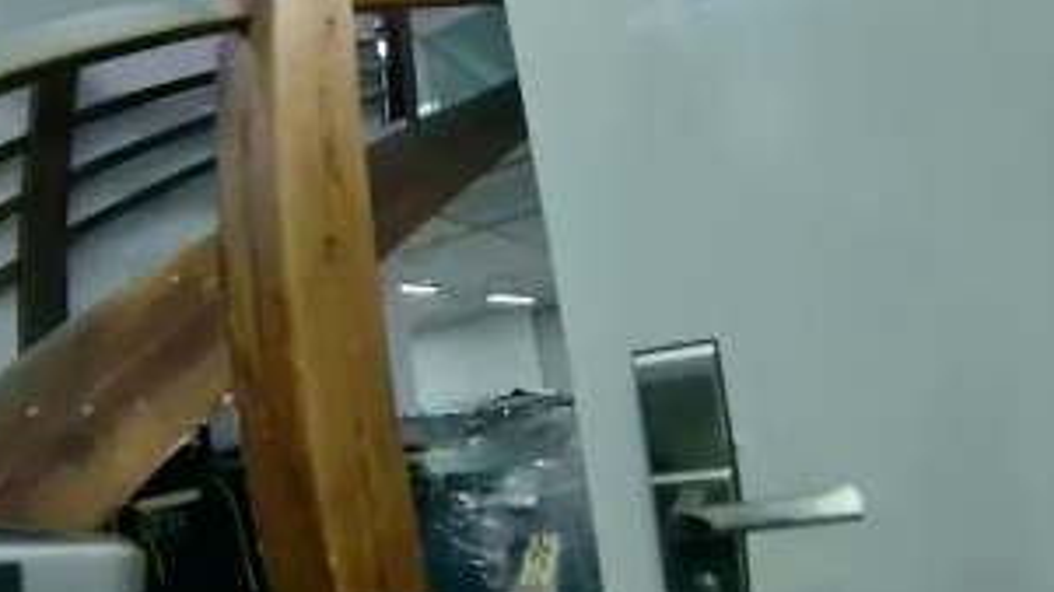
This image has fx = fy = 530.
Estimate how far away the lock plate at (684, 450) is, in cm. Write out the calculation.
Actual size ~ 6.8 cm
Edge pixels: (653, 493), (740, 480)
Apparent size = sqrt((740 - 653)**2 + (493 - 480)**2) = 88 px
Depth = focal length * actual size / apparent size = 530 * 6.8 / 88 = 41.0 cm
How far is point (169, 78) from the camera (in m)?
1.71
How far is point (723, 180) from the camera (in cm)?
38.4
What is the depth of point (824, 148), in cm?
34.7
